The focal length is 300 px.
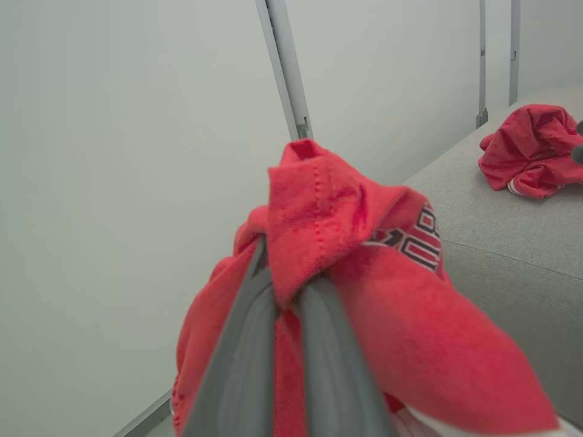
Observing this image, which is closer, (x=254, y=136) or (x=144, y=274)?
(x=144, y=274)

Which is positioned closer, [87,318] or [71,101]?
[71,101]

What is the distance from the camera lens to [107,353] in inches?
22.07

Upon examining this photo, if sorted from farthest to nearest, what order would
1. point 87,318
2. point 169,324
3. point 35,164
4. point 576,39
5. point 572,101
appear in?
point 576,39 > point 572,101 > point 169,324 > point 87,318 > point 35,164

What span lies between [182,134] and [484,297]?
570 millimetres

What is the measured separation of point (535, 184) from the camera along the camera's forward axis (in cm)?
41.6

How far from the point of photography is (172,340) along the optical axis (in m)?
0.640

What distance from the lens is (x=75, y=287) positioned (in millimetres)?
503

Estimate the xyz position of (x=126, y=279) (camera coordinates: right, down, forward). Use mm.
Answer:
(-308, 114, 552)

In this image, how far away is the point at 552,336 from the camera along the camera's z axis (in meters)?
0.349

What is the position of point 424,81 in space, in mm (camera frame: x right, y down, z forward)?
(484, -497, 1037)

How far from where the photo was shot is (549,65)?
106.3 centimetres

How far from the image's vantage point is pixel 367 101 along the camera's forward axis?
866mm

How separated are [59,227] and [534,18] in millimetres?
1607

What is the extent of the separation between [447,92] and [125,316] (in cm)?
131.6

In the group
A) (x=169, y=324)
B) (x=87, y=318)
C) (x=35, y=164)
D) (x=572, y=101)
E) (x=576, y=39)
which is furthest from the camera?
(x=576, y=39)

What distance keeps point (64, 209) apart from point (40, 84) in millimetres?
190

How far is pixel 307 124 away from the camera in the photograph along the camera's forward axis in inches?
29.37

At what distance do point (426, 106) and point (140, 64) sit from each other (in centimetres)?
97.6

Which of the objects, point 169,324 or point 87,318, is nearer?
point 87,318

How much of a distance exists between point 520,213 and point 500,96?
128.1 centimetres

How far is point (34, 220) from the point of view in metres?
0.447

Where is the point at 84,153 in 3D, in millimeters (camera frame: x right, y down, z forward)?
(-334, -106, 467)
